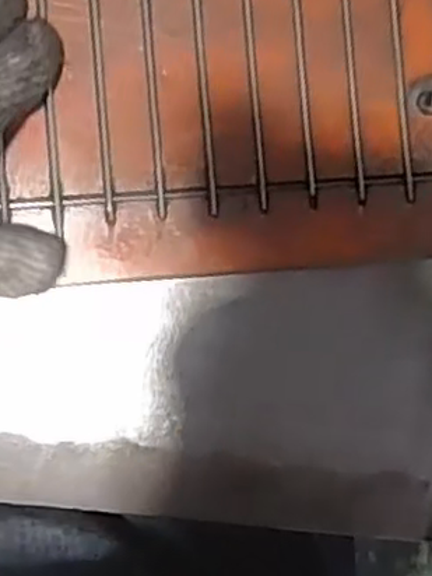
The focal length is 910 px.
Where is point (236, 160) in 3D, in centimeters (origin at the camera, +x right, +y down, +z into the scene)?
(0.8, -5.1, 36.2)

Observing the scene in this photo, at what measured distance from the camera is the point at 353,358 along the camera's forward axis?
1.234 feet

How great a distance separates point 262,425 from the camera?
37.7 cm

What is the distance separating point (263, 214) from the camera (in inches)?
14.30

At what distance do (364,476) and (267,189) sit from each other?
4.93 inches

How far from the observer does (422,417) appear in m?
0.381

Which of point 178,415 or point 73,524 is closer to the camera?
point 178,415

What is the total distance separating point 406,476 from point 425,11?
0.629ft

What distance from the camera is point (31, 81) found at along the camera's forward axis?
330mm

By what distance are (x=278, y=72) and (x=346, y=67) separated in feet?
0.091

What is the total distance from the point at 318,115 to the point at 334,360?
10.0cm

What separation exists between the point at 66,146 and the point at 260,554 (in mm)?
240

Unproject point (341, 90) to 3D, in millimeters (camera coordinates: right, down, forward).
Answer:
(51, -80, 367)

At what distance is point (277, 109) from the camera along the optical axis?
36.4cm

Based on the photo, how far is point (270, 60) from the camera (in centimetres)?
36.4

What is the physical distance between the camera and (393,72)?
0.370m

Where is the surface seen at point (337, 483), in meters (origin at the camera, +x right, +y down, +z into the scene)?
(0.050, 0.081, 0.378)

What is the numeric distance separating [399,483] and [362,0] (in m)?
0.199

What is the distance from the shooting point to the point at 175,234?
0.358 meters

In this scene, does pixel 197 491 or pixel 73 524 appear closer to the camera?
pixel 197 491
